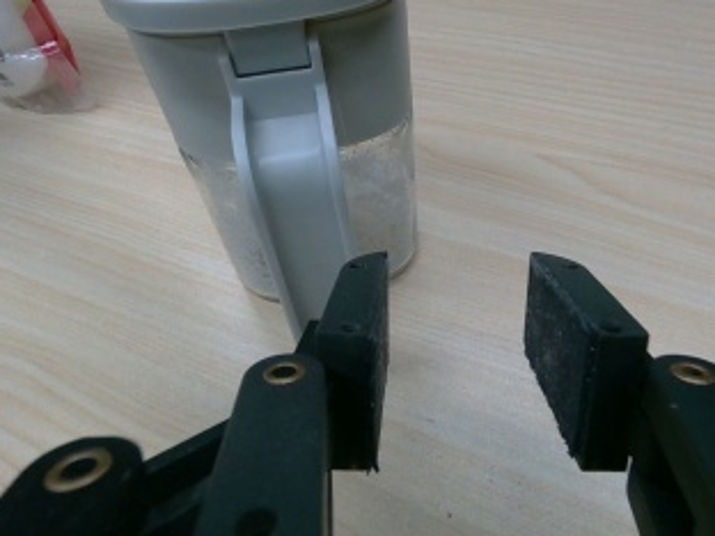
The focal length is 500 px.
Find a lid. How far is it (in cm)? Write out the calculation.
Pixel: (173, 10)
Endpoints: (106, 10), (356, 10)
Apparent size = 356 − 106 = 250 px
Actual size ≈ 5.1 cm
Depth = focal length × actual size / apparent size = 500 × 5.1 / 250 = 10.2 cm
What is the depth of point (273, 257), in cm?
12.0
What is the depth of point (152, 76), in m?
0.121
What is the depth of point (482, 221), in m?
0.216
